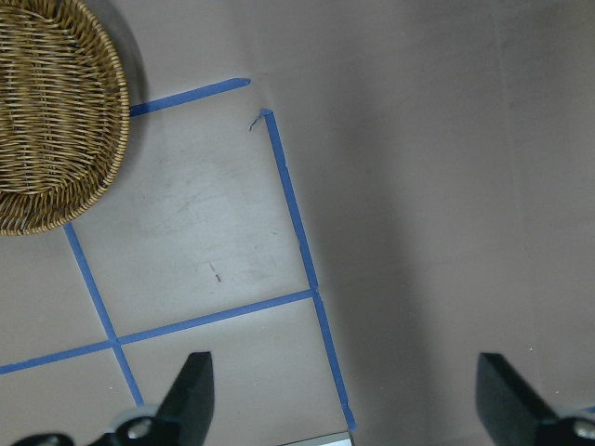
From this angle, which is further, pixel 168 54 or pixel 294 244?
pixel 294 244

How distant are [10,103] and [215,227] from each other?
0.227 m

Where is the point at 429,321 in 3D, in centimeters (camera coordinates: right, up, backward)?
(14.5, -11.3, -49.1)

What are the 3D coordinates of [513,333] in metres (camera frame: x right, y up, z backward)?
(0.247, -0.129, -0.499)

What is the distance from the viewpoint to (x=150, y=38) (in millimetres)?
409

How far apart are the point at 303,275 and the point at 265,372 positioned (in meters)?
0.126

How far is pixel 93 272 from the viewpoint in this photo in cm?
46.1

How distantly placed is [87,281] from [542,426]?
1.506 feet

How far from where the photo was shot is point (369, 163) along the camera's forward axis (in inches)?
17.54

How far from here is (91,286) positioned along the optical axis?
1.524 ft

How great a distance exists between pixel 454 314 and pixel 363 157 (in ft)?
0.687

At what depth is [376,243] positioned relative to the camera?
1.531 ft

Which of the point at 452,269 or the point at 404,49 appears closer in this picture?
the point at 404,49

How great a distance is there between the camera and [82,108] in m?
0.414

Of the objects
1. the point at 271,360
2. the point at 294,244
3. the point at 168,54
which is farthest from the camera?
the point at 271,360

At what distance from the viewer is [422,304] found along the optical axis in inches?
19.13

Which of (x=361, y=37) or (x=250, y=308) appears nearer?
(x=361, y=37)

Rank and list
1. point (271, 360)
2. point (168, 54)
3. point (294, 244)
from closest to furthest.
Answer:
point (168, 54)
point (294, 244)
point (271, 360)

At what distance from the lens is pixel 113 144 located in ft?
1.333

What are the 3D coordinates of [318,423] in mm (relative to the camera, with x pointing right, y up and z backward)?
(20, -242, -517)

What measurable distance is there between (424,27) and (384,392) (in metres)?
0.404

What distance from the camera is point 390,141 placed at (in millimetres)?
441

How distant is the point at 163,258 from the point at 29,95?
203 millimetres
